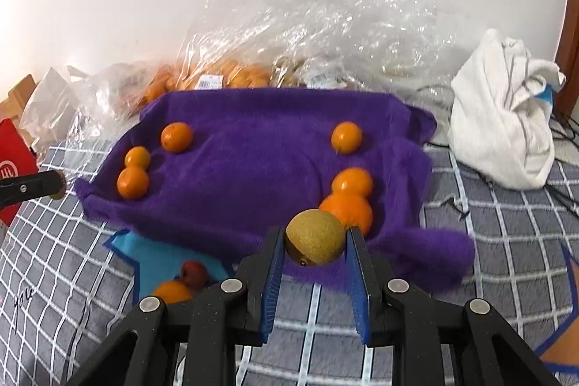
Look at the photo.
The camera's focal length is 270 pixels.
Question: the similar brown-green fruit at (315, 238), width
Answer: 2.3 cm.

Question: What distance is the grey checked bedspread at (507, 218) from the camera at?
A: 48.4 cm B: 31.8 cm C: 13.7 cm D: 20.9 cm
Answer: D

Question: Order the similar brown-green fruit at (315, 238) and the red fruit at (193, 271) by distance to the camera: which is closest?
A: the similar brown-green fruit B: the red fruit
Answer: A

Question: Depth estimate for the white cloth, please.
A: 20.9 cm B: 11.9 cm C: 6.8 cm D: 3.9 cm
Answer: A

